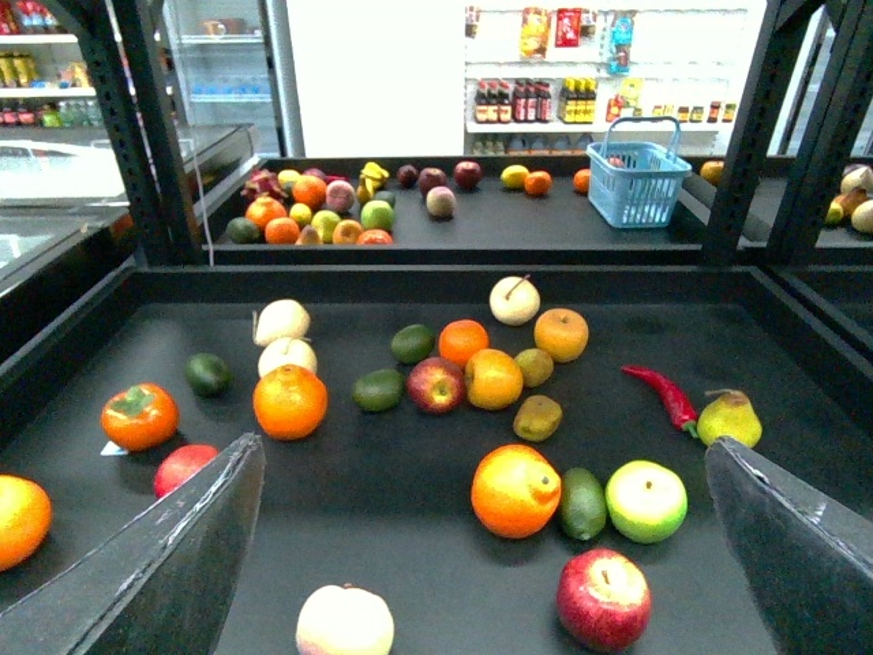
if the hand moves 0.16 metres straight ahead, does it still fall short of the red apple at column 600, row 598 yes
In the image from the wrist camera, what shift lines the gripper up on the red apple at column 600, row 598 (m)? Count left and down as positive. -0.133, 0.361
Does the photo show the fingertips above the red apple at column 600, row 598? yes
